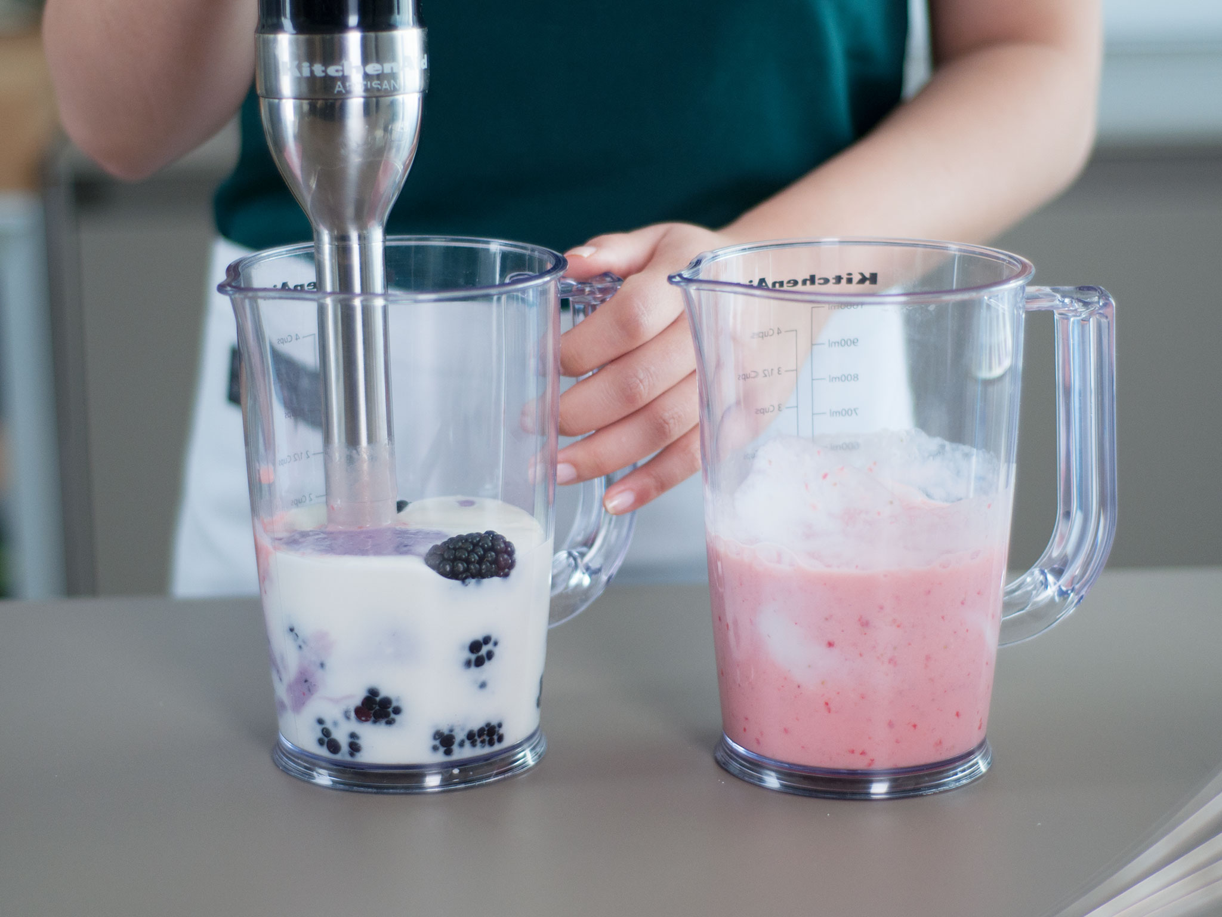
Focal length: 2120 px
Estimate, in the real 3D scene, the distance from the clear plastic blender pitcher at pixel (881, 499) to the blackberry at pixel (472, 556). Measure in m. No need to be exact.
I get 0.14 metres.
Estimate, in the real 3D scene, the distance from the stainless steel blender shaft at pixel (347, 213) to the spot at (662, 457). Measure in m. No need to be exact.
I get 0.17 metres.
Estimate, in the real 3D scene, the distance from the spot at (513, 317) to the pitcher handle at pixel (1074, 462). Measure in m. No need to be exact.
I get 0.21 metres.
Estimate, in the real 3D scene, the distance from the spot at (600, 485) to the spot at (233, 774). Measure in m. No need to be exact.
I get 0.18 metres.
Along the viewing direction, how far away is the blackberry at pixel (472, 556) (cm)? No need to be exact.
I'd estimate 73 centimetres.
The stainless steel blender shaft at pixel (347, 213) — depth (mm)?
Looks like 733 millimetres.
